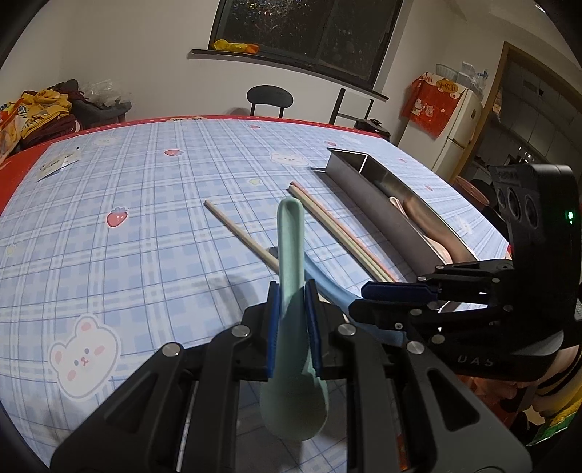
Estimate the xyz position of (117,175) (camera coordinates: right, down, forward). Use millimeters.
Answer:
(-229, -77, 223)

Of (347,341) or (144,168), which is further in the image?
(144,168)

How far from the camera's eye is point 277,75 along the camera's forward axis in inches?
43.24

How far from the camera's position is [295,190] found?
28.0 cm

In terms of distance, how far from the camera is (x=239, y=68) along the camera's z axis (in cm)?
96.6

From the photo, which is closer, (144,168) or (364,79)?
(144,168)

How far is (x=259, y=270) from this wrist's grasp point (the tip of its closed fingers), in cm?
5.7

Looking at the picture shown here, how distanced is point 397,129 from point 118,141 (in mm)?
2310

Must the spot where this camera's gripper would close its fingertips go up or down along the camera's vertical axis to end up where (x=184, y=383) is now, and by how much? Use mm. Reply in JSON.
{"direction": "down", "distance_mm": 17}

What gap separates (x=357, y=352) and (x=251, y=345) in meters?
0.04

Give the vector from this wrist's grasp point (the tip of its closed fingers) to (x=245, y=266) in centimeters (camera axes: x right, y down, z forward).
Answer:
(-3.7, -0.7, 5.0)

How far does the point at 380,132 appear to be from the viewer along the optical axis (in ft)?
4.33

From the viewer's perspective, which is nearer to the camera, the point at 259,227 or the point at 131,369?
the point at 131,369

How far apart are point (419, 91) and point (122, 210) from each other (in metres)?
2.25

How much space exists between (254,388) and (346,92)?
1.77m

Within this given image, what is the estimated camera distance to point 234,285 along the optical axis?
16.4 cm

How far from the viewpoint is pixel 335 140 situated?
54.1 cm

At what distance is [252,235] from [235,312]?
8.1 cm

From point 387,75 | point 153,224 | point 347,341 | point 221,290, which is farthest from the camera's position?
point 387,75

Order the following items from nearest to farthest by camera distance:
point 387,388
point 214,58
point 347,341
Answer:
1. point 387,388
2. point 347,341
3. point 214,58

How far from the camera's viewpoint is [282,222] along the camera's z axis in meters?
0.14

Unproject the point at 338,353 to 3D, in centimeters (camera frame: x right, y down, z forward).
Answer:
(1.7, 4.3, 7.1)

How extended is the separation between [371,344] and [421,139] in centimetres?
210.6

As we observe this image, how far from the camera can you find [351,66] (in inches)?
54.26

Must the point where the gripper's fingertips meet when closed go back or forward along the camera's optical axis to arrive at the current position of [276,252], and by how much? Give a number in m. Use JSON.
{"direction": "forward", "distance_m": 0.071}

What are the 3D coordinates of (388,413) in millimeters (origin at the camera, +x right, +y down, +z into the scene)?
(25, 47, 40)

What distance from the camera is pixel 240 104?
3.713 ft
